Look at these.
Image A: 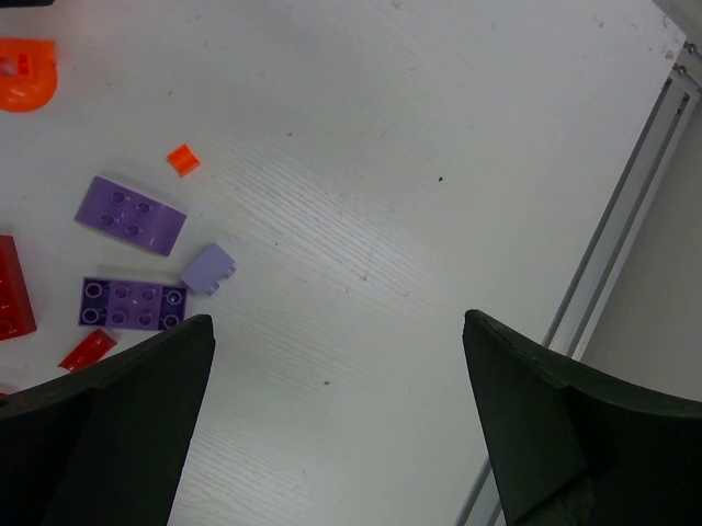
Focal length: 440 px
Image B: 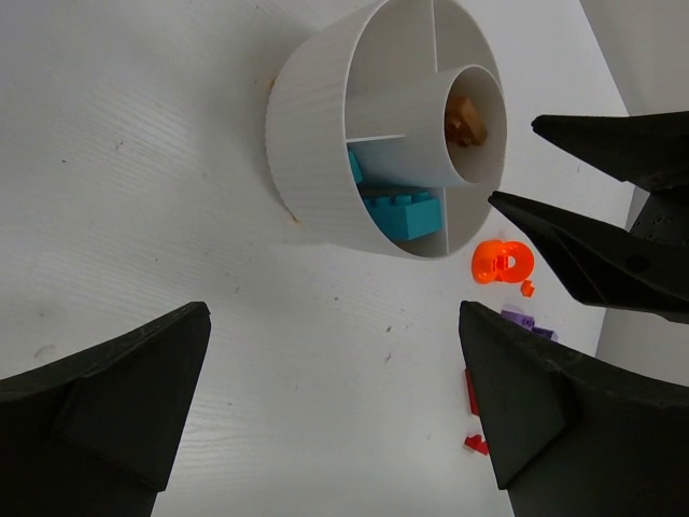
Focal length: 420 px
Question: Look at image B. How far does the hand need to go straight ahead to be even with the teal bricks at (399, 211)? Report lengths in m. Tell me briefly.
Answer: About 0.089 metres along the axis.

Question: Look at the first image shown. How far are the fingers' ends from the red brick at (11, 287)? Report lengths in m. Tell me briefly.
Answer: About 0.231 metres from the red brick at (11, 287).

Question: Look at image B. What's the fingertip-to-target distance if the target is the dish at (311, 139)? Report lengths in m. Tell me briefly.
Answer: 0.101 metres away.

